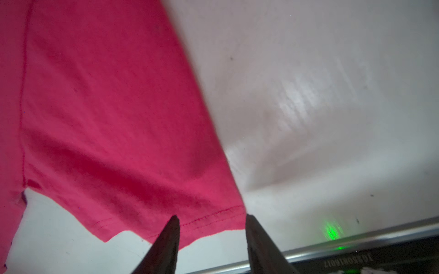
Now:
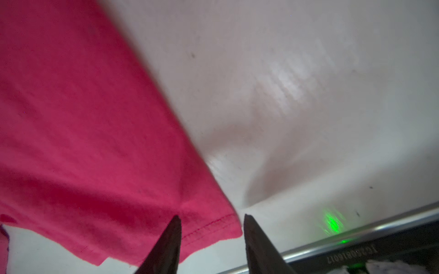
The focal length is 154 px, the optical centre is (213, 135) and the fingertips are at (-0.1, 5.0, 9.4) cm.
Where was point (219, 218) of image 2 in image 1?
[228, 207]
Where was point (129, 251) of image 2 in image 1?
[144, 225]
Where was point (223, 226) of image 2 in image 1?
[231, 216]
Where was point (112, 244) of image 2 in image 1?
[131, 216]
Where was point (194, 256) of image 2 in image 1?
[201, 241]
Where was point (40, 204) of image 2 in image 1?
[72, 172]
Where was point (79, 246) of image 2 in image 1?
[91, 221]
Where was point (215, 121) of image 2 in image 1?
[239, 116]
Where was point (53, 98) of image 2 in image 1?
[106, 80]
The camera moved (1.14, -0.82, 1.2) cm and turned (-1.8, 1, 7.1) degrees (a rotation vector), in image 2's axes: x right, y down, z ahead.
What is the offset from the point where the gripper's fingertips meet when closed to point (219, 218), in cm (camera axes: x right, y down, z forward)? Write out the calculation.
In image 1: (228, 207)
Lens distortion: small
With the camera's turn undone = (228, 207) rotated by (1.8, -1, -7.1) degrees = (233, 199)
Parallax in y = 199 - 218 = -19 px
Pixels from centre = 199 - 135 = 64 px
Depth = (focal length * move down - pixels from centre * move ahead) / parallax = (154 * (-0.82) - 64 * 1.2) / (-19) = (-126.28 - 76.8) / (-19) = -203.08 / (-19) = 10.7 cm
Right of the camera ≈ 0.5 cm
Down from the camera ≈ 5.4 cm
From the fingertips = (right, down, depth) - fingertips = (0.5, 5.4, 10.7) - (-0.1, 5.0, 9.4) = (0.6, 0.4, 1.3) cm
If I closed now, would that point be between the fingertips? maybe
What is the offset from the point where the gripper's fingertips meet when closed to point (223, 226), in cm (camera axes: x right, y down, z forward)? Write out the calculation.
In image 1: (231, 216)
Lens distortion: small
With the camera's turn undone = (231, 216) rotated by (1.8, -1, -7.1) degrees = (237, 207)
Parallax in y = 207 - 226 = -19 px
Pixels from centre = 207 - 135 = 72 px
Depth = (focal length * move down - pixels from centre * move ahead) / parallax = (154 * (-0.82) - 72 * 1.2) / (-19) = (-126.28 - 86.4) / (-19) = -212.68 / (-19) = 11.2 cm
Right of the camera ≈ 0.8 cm
Down from the camera ≈ 6.2 cm
From the fingertips = (right, down, depth) - fingertips = (0.8, 6.2, 11.2) - (-0.1, 5.0, 9.4) = (0.9, 1.2, 1.8) cm
If I closed now, would that point be between the fingertips? no
